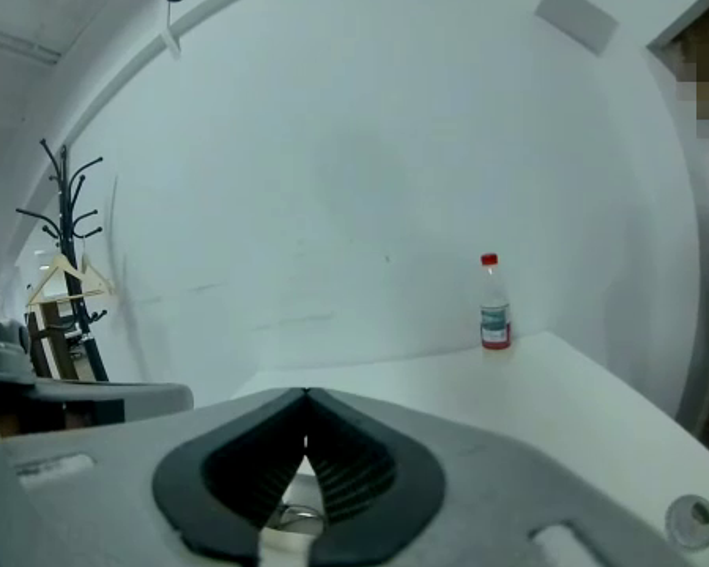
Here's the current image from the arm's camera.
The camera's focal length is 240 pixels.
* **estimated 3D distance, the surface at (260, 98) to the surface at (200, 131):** 24.3 cm
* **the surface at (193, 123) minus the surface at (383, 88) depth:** 7.9 cm
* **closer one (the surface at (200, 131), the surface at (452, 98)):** The surface at (452, 98)
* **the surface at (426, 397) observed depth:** 44.4 cm
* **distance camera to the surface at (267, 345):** 66.2 cm
